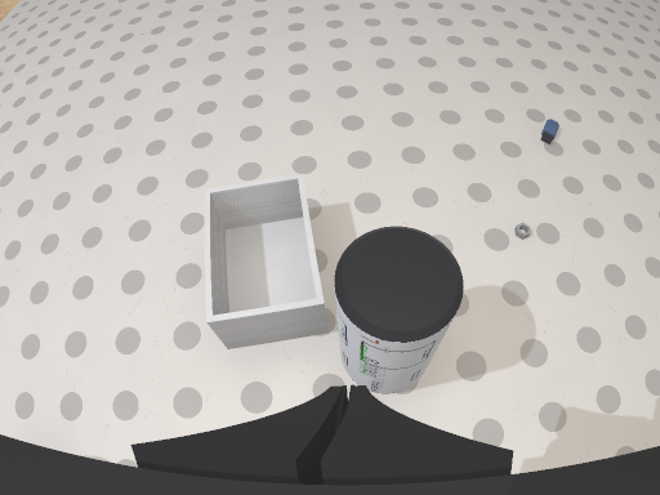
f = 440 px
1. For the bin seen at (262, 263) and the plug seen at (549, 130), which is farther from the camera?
the plug
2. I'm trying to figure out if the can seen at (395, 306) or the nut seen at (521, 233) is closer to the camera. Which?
the can
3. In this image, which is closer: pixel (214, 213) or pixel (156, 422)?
pixel (156, 422)
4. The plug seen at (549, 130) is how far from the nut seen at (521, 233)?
0.151 m
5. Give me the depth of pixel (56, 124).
0.482 m
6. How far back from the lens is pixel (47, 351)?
0.326 m
